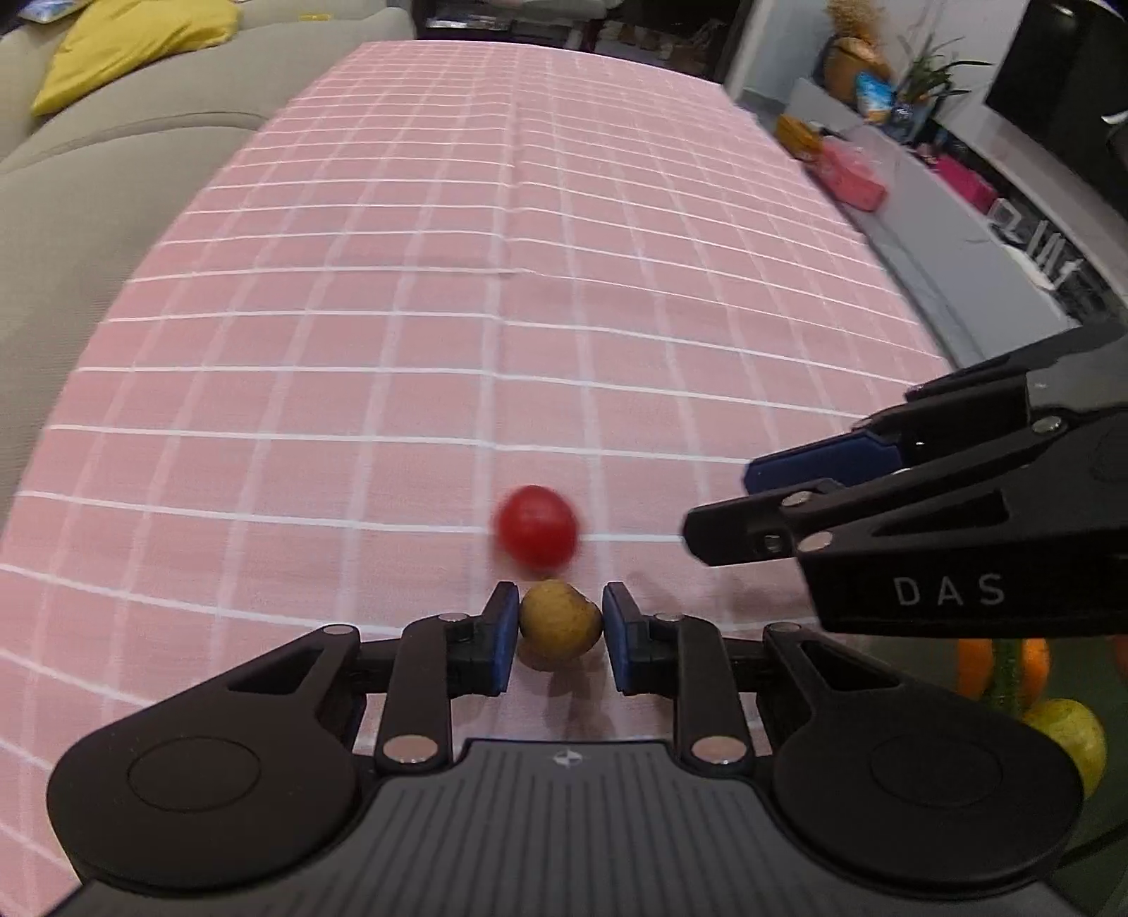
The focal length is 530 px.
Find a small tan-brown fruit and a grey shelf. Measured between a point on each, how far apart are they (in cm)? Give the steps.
Small tan-brown fruit: at (560, 621), depth ~ 14.0 cm
Grey shelf: at (938, 211), depth ~ 124.3 cm
Difference across the image ~ 148.1 cm
Depth difference = 124.3 - 14.0 = 110.3 cm
Distance = sqrt(difference across the image**2 + depth difference**2) = sqrt(148.1**2 + 110.3**2) = 184.7 cm
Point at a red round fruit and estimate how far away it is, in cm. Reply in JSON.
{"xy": [535, 526], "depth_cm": 18.2}
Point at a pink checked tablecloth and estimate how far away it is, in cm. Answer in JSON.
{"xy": [422, 317], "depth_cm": 25.2}
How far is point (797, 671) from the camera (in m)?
0.077
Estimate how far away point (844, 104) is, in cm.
159.1
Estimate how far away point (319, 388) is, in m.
0.218
